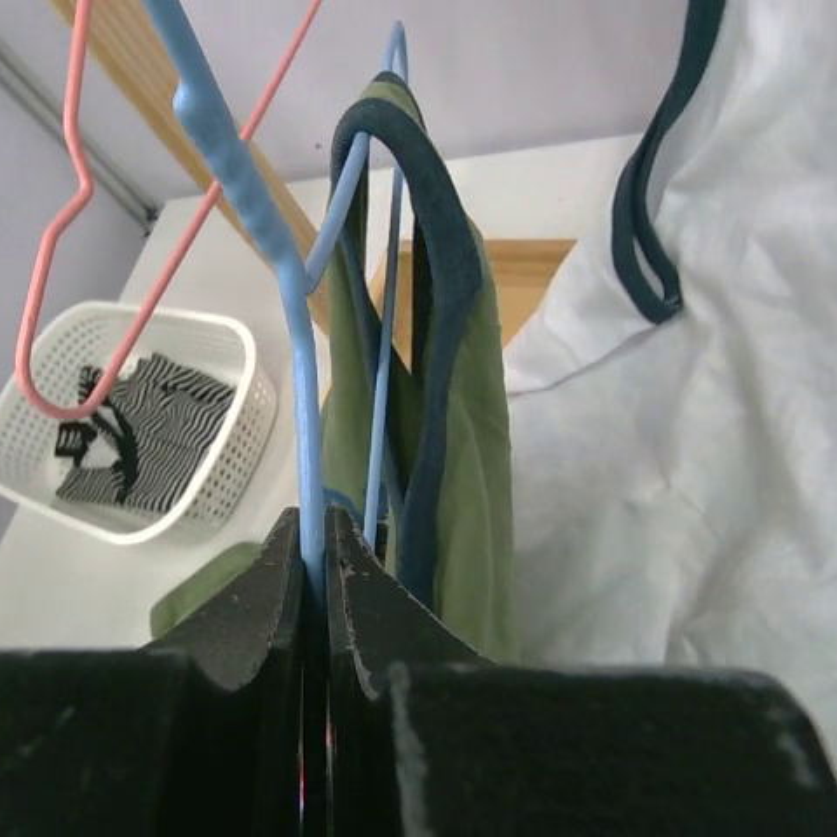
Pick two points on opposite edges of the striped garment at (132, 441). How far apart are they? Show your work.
Physical size ≈ 17.6 cm
Edge pixels: (102, 502), (172, 362)
Size in the image = sqrt((172 - 102)^2 + (502 - 362)^2) = 157 px
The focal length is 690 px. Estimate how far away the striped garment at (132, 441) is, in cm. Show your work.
Distance = focal length * physical size / size in the image = 690 * 17.6 / 157 = 77.4 cm
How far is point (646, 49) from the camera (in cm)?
58.7
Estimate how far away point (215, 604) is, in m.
0.09
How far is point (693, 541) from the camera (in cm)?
36.1
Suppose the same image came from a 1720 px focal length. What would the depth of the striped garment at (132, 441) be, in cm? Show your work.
Distance = focal length * physical size / size in the image = 1720 * 17.6 / 157 = 192.8 cm
